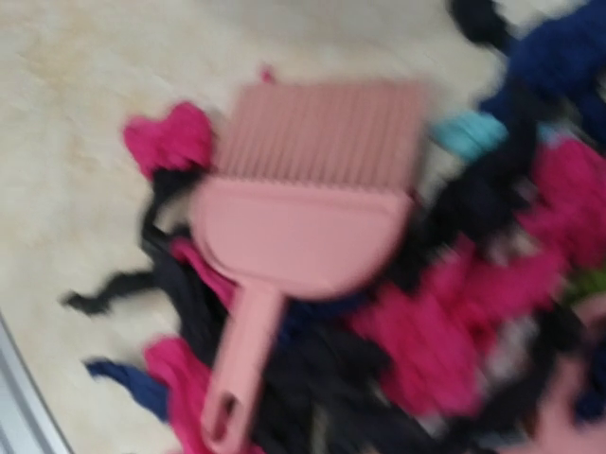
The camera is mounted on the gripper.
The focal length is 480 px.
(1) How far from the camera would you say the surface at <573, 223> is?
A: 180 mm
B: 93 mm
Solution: A
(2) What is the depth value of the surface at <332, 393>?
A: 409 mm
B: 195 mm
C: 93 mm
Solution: B
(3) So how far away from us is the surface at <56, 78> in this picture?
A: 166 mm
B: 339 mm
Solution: B
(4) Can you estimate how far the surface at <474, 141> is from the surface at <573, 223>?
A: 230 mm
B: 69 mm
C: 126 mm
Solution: B
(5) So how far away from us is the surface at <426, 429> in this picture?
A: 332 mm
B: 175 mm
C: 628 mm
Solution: B
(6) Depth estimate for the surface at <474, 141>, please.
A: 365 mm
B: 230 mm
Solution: B
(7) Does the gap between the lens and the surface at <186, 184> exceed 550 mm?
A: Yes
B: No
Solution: B
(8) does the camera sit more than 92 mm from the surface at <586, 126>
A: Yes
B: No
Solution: A
